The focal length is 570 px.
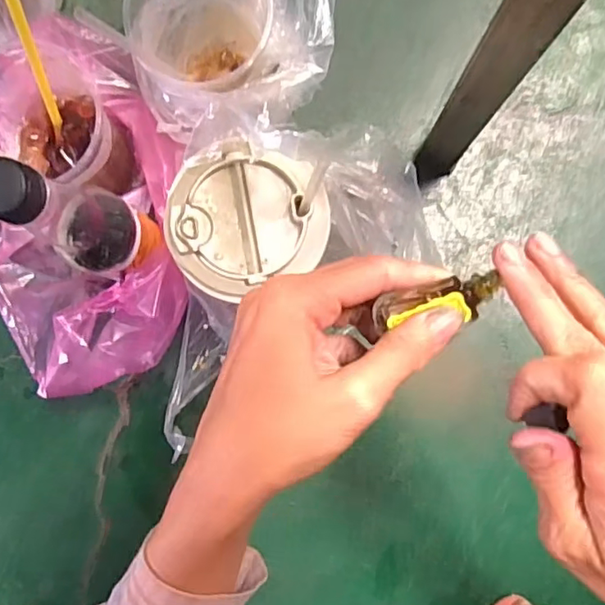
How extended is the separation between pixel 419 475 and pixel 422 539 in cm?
5.8

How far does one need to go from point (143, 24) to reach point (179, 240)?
0.18 metres

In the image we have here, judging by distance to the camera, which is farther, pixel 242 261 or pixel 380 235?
pixel 380 235

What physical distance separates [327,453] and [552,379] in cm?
8.2

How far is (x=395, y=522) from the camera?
479 millimetres

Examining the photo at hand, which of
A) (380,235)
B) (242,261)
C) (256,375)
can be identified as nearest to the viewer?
(256,375)

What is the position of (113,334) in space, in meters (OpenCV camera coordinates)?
(-0.148, 0.027, 0.439)

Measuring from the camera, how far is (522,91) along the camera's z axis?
1.643ft

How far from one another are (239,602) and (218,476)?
9.2 centimetres

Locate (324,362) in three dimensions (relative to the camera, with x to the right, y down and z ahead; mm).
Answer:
(8, 24, 216)

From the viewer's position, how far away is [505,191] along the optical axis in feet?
1.62

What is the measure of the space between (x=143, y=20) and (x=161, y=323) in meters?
0.21

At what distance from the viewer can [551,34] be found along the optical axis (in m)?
0.28

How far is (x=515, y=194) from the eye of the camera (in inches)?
19.44

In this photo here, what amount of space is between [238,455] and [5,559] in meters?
0.42

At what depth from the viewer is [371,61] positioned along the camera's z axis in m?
0.50

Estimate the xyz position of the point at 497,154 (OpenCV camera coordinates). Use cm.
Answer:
(16.2, -12.0, 49.7)

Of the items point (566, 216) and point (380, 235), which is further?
point (566, 216)

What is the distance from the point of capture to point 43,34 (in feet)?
1.43

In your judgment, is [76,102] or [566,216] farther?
[566,216]

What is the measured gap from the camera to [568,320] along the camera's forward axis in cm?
21.4

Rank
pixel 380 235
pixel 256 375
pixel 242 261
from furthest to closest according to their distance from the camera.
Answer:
pixel 380 235 > pixel 242 261 > pixel 256 375

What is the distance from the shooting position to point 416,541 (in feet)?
1.56
